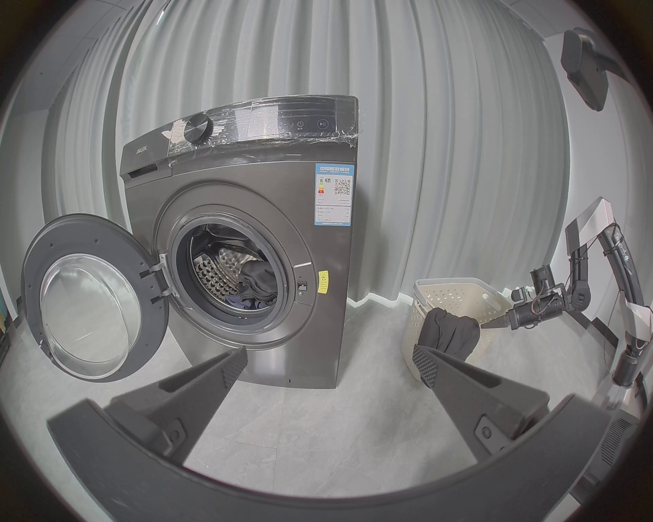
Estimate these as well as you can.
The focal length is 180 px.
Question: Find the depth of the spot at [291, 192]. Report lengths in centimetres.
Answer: 30.0

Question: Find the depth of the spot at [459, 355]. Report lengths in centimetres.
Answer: 42.1

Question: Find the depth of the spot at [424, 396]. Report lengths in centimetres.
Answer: 51.3

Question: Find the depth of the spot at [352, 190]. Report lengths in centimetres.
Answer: 29.9

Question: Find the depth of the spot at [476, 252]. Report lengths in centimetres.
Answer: 95.7

